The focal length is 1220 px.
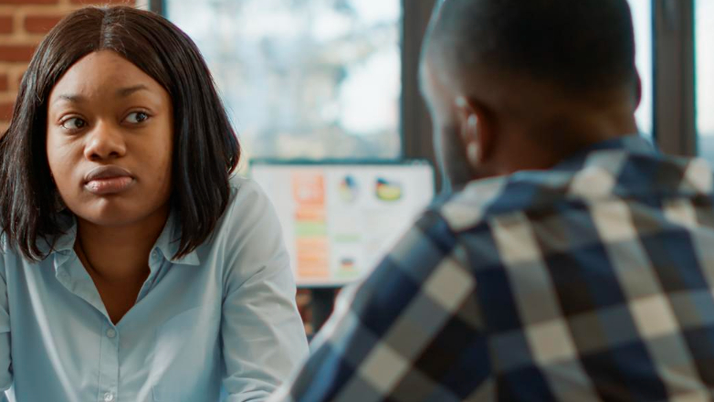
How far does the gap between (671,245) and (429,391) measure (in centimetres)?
20

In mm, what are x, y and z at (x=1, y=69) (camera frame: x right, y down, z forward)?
(-961, -354, 3269)

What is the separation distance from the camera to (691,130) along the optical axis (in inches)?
135

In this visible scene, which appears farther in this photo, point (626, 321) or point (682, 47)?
point (682, 47)

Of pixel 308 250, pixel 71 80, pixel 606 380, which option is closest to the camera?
pixel 606 380

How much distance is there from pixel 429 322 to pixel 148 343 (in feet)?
2.88

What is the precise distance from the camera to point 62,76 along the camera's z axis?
1636 mm

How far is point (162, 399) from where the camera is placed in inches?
64.1

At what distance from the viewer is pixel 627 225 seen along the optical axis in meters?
0.87

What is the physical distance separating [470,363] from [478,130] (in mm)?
196

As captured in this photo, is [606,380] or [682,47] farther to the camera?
[682,47]

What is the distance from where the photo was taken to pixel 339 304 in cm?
91

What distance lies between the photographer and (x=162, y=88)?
166cm

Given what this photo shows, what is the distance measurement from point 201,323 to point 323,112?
73.1 inches

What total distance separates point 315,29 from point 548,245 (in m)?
2.67

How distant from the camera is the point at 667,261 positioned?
868mm

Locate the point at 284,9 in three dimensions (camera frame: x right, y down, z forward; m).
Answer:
(-0.21, -0.54, 3.45)

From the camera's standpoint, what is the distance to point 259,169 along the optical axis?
3104 mm

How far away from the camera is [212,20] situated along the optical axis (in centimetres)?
345

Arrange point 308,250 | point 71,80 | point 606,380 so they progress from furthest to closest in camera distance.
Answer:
point 308,250
point 71,80
point 606,380

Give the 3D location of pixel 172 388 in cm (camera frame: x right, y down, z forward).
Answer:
(-25, 25, 163)

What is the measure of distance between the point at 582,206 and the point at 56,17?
2.66 metres
